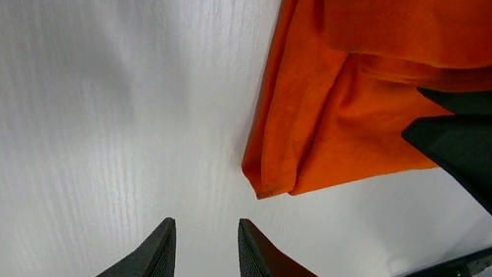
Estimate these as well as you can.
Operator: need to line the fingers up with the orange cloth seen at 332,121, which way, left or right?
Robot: The answer is right.
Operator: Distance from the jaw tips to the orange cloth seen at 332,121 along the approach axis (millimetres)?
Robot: 68 mm.
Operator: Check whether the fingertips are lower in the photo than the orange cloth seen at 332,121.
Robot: Yes.
